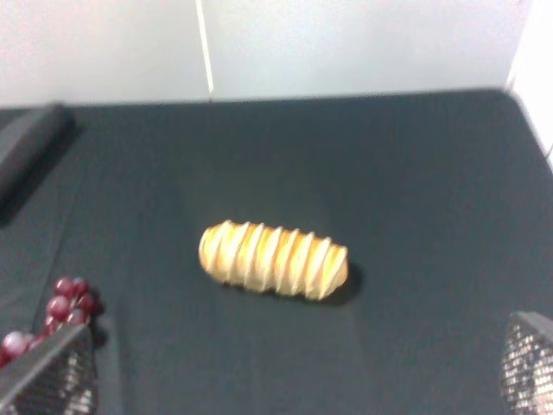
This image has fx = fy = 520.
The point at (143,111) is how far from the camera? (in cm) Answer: Roughly 74.4 cm
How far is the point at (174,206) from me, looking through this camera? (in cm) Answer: Roughly 61.1 cm
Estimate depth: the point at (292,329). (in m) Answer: Roughly 0.495 m
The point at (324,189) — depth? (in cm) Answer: Roughly 62.6 cm
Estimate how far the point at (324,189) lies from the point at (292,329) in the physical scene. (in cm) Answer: Roughly 19.6 cm
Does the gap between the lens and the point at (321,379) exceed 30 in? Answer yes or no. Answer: No
